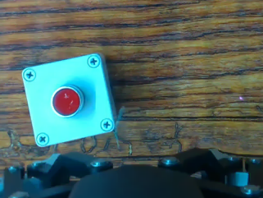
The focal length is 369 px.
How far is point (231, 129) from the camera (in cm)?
41.0
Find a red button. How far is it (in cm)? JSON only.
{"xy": [66, 101], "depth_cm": 31.5}
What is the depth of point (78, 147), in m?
0.410
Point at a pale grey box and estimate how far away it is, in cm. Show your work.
Location: (92, 83)
Endpoints: (30, 111), (112, 95)
Size in pixels = sqrt((112 - 30)^2 + (111 - 95)^2) = 84 px
Physical size: about 7.3 cm
Depth = focal length * physical size / size in pixels = 369 * 7.3 / 84 = 32.1 cm
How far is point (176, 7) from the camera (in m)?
0.410
